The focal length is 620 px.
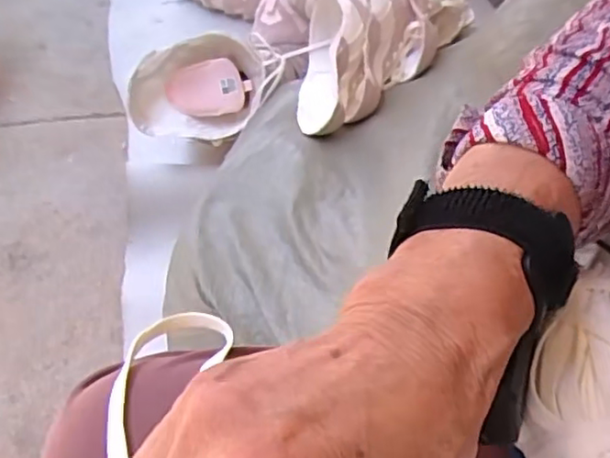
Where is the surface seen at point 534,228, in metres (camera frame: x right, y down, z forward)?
(0.077, 0.000, 0.206)

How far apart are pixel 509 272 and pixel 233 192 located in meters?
0.546

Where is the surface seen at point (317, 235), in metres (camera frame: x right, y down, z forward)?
(0.014, 0.007, 0.655)

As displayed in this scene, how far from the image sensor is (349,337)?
0.185 meters

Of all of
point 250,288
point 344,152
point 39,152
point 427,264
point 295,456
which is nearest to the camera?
point 295,456

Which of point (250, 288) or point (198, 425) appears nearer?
point (198, 425)

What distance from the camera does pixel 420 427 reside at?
16.3 centimetres

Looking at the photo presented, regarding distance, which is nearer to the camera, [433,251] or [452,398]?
[452,398]

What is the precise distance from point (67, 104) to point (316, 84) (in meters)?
0.598

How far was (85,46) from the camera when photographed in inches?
56.33

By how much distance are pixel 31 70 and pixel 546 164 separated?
138.0cm

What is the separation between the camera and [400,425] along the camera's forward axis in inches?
6.32

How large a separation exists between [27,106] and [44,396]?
67.0cm

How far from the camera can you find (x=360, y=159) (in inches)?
28.71

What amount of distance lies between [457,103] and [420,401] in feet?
1.850

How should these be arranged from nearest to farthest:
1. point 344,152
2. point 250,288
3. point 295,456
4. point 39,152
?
point 295,456 → point 250,288 → point 344,152 → point 39,152

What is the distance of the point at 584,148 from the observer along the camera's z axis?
0.229 m

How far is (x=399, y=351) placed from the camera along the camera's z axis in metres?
0.176

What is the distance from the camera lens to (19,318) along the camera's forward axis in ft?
2.886

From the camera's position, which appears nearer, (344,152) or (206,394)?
(206,394)

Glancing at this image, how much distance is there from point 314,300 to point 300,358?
424mm

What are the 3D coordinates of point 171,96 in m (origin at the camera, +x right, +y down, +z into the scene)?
(-0.200, -0.199, 0.933)

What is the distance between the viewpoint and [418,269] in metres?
0.202
